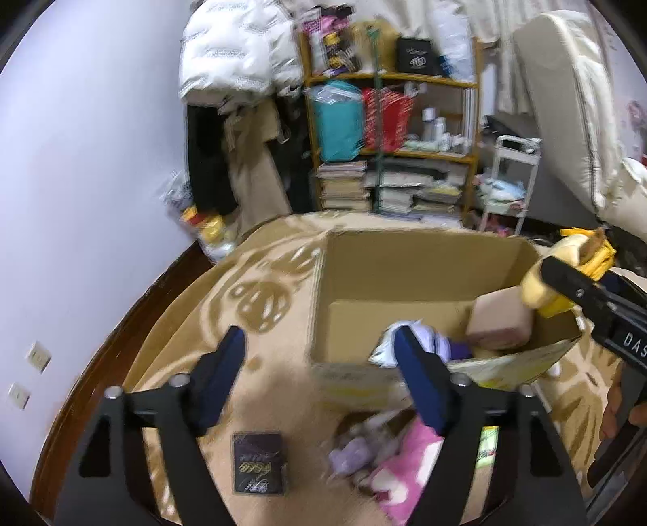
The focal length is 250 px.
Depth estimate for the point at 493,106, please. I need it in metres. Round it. 0.80
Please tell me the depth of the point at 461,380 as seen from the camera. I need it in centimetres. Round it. 7
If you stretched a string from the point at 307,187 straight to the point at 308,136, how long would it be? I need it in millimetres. 235
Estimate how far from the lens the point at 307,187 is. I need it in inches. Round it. 43
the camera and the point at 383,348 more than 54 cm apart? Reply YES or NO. NO
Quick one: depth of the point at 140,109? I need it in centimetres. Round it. 66
